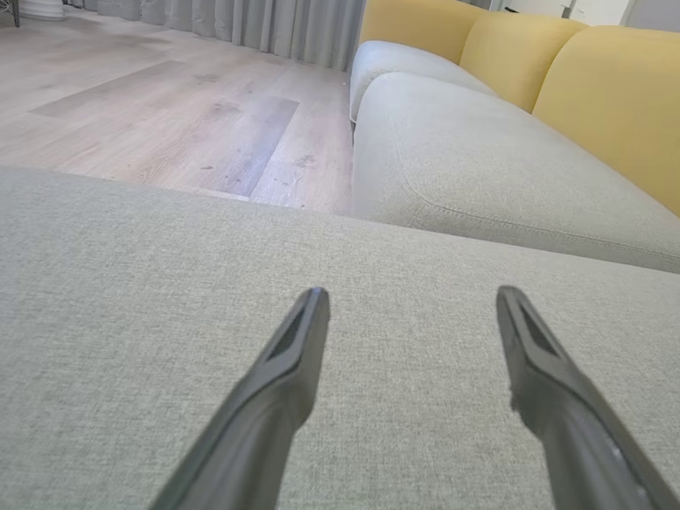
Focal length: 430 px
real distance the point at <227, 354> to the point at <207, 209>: 16 cm
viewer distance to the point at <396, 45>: 230 cm
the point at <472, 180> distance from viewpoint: 59 cm
